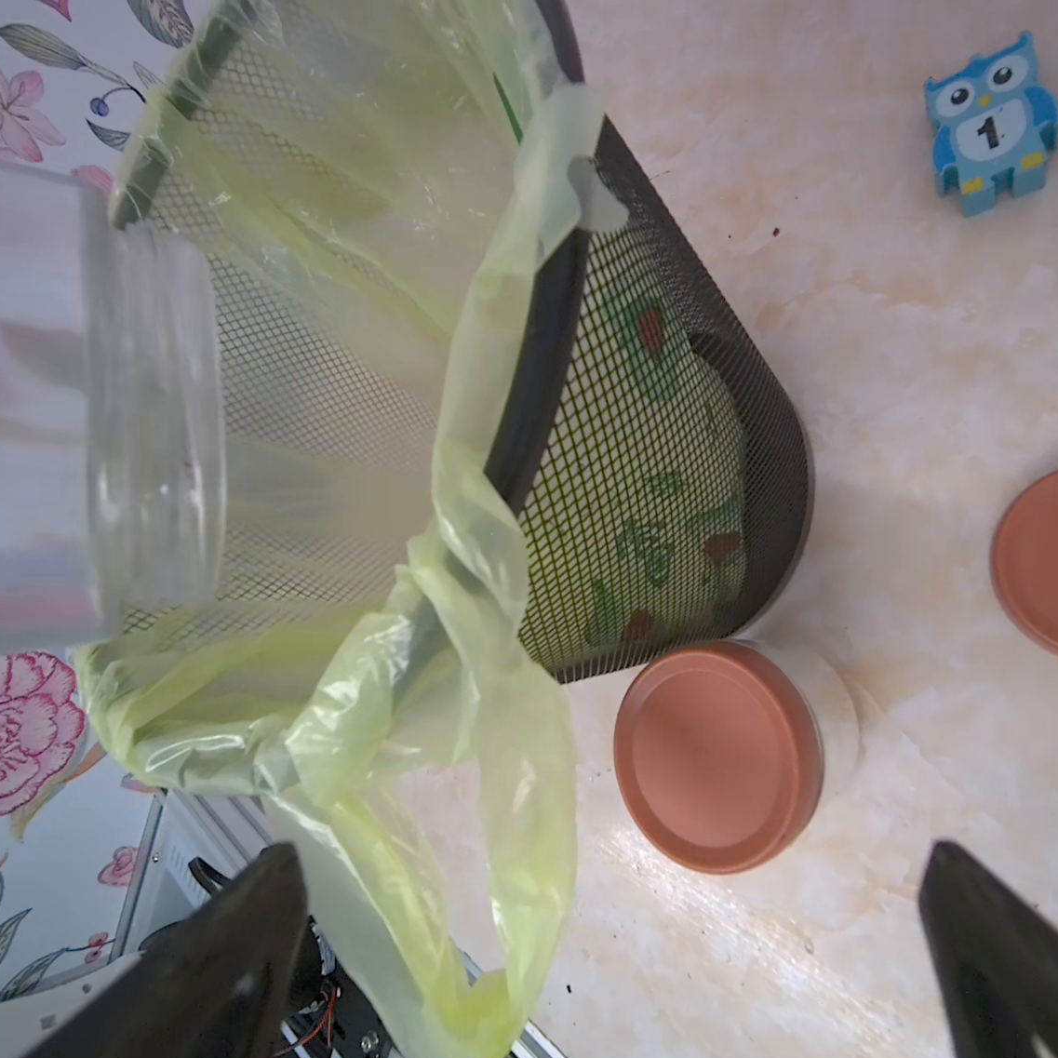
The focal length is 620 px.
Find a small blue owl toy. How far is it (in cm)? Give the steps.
Pixel: (994, 113)
Edges: (967, 66), (1014, 195)
Size in the image = √((1014 − 967)² + (195 − 66)²) = 137 px
Physical size ≈ 6.7 cm
Distance from the camera = focal length × physical size / size in the image = 620 × 6.7 / 137 = 30.3 cm
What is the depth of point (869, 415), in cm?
33.8
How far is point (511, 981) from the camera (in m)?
0.163
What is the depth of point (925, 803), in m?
0.303
